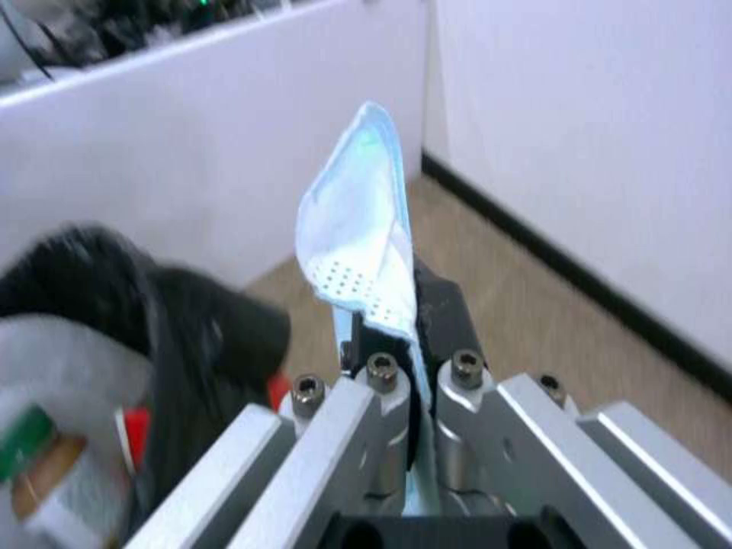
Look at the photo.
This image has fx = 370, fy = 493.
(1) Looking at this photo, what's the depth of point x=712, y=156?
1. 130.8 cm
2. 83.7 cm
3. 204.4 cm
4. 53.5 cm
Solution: 4
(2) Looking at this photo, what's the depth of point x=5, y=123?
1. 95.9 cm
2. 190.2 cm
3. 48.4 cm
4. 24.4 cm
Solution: 3
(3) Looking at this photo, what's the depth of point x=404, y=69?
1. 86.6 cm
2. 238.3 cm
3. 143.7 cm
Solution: 1
